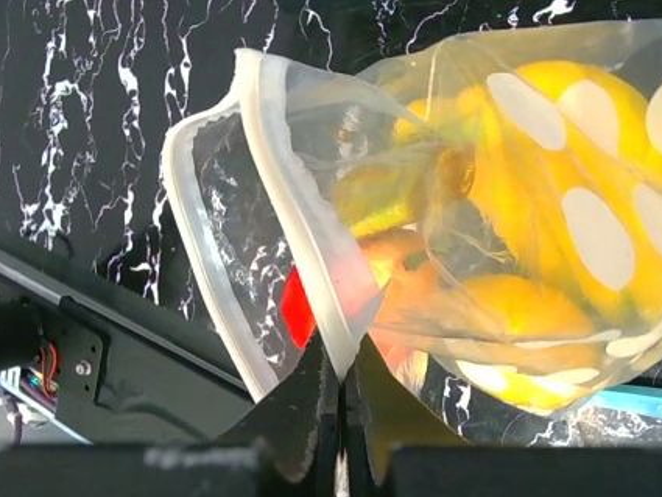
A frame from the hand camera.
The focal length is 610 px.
Input: which of pixel x=183, y=117 and pixel x=14, y=130 does the camera see from farther away
Output: pixel x=14, y=130
Input: Estimate the depth separation of pixel x=47, y=209 relative to pixel x=285, y=429. (Unit: meters) Round it.
Output: 0.50 m
Input: Where along the depth axis is pixel x=651, y=440, counting from the camera? (Unit: meters) Round it.
Output: 0.35 m
